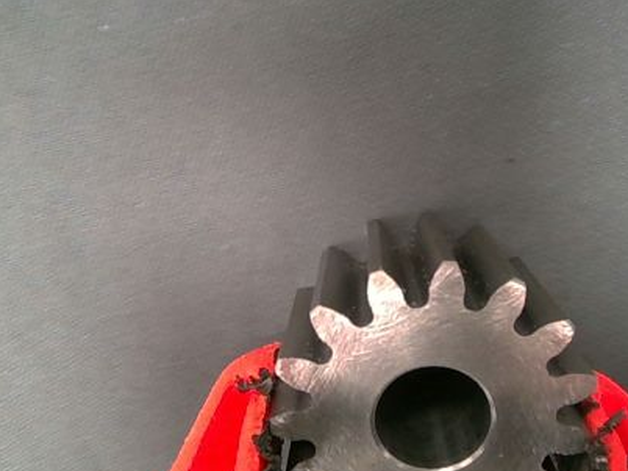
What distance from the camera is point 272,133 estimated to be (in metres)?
0.093

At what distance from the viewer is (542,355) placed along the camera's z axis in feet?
0.242

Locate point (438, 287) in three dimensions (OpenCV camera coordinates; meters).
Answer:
(0.015, 0.006, 0.072)

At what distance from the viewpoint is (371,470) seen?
0.077m

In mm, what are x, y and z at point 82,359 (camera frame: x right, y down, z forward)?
(-39, 21, 106)

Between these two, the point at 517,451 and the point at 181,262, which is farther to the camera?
the point at 181,262

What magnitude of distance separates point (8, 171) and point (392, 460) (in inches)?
2.83

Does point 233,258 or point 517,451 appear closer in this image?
point 517,451

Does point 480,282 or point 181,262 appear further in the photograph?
point 181,262

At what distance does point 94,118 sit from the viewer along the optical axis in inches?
3.70

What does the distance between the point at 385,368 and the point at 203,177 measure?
0.042 metres

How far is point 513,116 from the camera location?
8.9cm

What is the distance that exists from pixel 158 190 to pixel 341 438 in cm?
4.7

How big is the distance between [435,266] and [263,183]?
1.29 inches

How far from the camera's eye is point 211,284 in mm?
100

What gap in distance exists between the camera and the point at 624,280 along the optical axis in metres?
0.095

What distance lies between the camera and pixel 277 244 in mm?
97

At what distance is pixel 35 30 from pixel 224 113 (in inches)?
1.17

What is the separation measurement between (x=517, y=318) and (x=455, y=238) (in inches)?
0.79

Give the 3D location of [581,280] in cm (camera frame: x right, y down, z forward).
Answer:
(4.3, 0.7, 9.6)

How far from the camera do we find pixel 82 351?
10.5 cm
